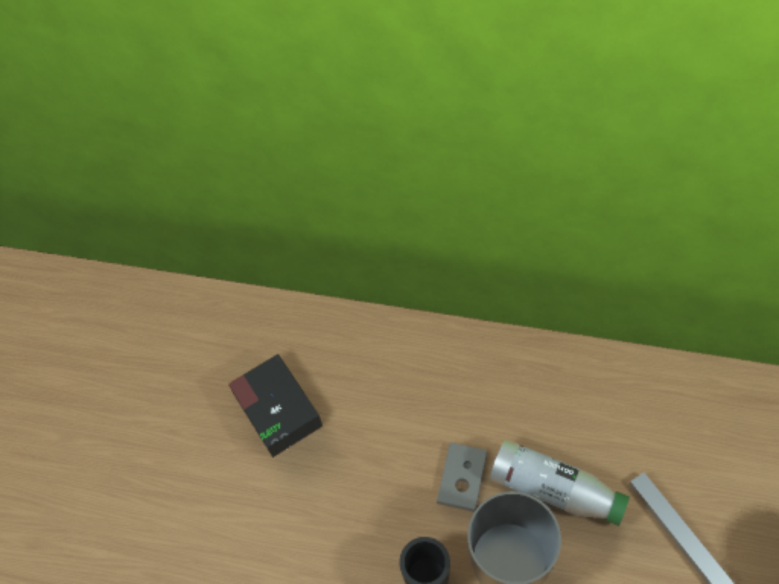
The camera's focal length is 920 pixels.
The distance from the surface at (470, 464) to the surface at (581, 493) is 11.7 cm.
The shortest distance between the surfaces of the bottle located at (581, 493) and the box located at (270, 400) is 18.1 cm.
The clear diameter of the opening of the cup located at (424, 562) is 3.7 cm.
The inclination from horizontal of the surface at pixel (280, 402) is 0 deg.
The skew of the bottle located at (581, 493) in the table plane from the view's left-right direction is 25 deg.
